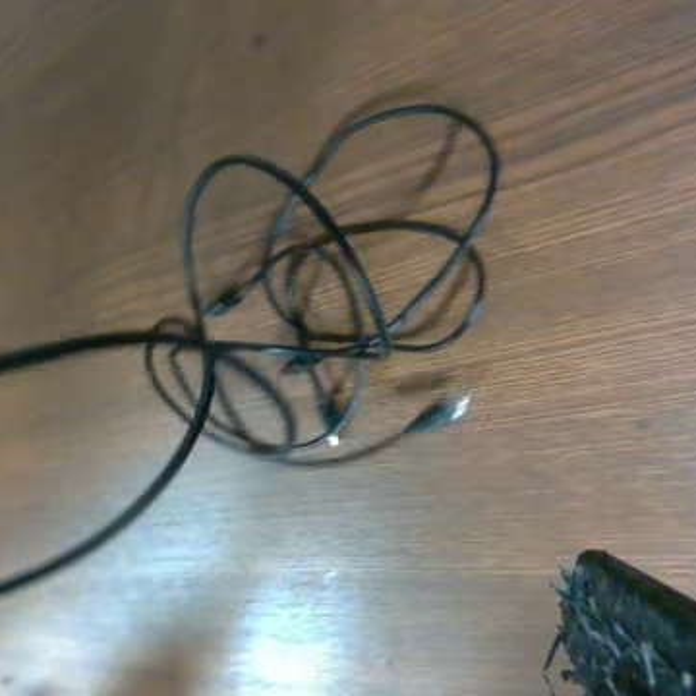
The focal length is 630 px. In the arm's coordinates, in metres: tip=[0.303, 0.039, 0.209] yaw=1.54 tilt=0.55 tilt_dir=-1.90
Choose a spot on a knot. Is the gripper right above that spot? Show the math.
Knot: pixel (377, 347)
Where the gripper would land: (522, 313)
Gap right in the image ≈ -0.066 m
Gap up in the image ≈ -0.026 m
Image right, in the arm's axes = (cos(yaw), sin(yaw)) = (cos(1.54), sin(1.54)) = (0.031, 1.000)
Image up, in the arm's axes = (-sin(yaw), cos(yaw)) = (-1.000, 0.031)
Move = gap right × image right + gap up × image up = -0.066 × (0.031, 1.000) + (-0.026) × (-1.000, 0.031) = (0.024, -0.067) m
Goal = tip + move = (0.303, 0.039) + (0.024, -0.067) = (0.327, -0.028) m
Length of the move = √(0.024² + (-0.067)²) = 0.071 m
Lined up (within 0.02 m)? 0.071 ≥ 0.02, so no
